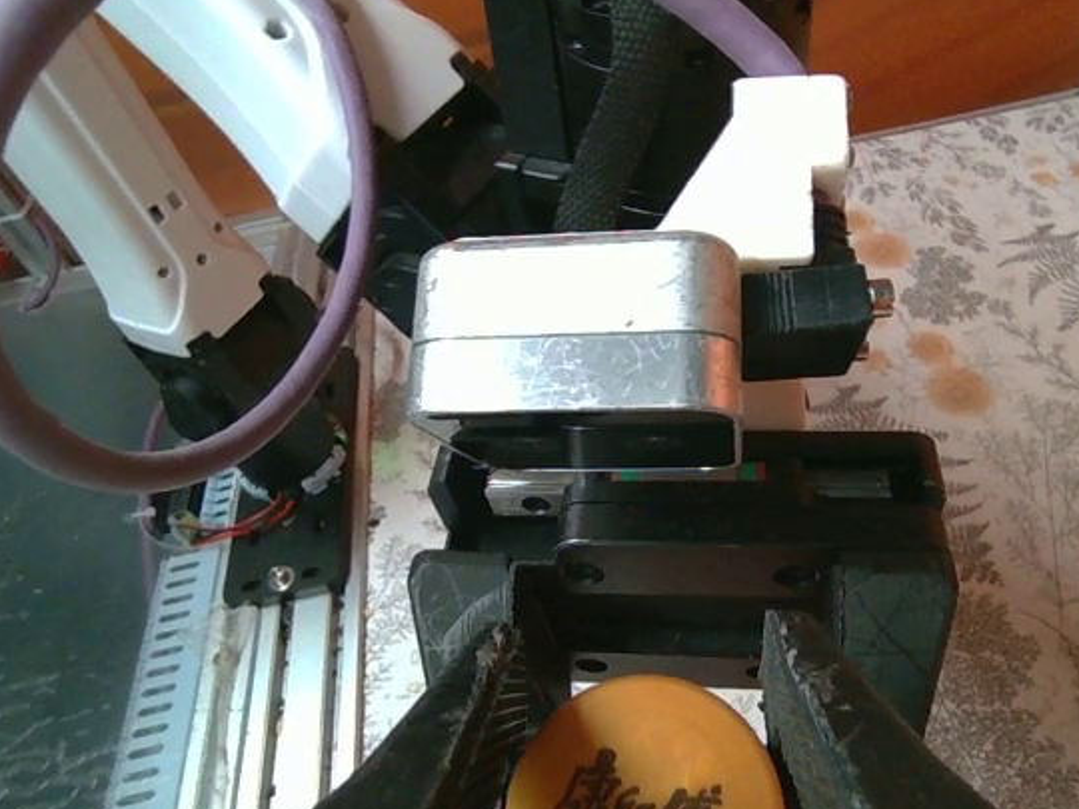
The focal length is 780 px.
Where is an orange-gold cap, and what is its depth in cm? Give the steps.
Position in the image: (646, 774)
Edges: (516, 772), (774, 772)
Span in pixels = 774 − 516 = 258 px
Physical span ≈ 2.6 cm
Depth = focal length × physical span / span in pixels = 780 × 2.6 / 258 = 7.9 cm
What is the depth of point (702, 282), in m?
0.091
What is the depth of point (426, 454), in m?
0.516
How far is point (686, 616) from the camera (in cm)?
16.6
